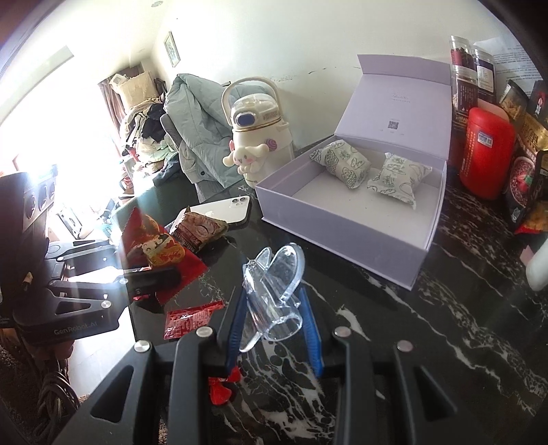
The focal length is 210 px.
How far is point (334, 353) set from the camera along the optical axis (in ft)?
0.23

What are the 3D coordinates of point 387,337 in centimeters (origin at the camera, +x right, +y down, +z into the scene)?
(10.6, 9.2, 15.7)

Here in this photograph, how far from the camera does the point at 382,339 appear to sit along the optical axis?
0.16m

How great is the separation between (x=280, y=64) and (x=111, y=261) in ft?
3.12

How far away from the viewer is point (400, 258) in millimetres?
171

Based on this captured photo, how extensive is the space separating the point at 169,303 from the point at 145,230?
130 mm

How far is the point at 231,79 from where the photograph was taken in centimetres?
100.3

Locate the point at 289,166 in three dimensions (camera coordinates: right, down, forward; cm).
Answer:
(2.7, -10.9, 31.1)

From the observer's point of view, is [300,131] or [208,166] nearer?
[208,166]

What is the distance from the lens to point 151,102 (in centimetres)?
182.4

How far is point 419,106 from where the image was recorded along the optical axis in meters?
0.27

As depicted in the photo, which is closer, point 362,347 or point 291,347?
point 362,347

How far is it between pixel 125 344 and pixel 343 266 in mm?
305

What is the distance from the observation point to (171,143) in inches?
68.49

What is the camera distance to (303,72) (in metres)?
0.63

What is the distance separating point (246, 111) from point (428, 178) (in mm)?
318

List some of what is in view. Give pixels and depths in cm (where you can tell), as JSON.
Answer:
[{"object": "clear plastic clip", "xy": [274, 291]}, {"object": "small red packet", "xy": [192, 317], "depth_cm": 21.3}, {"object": "red bow", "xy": [223, 387], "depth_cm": 15.0}]

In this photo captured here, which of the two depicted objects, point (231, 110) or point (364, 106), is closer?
point (231, 110)
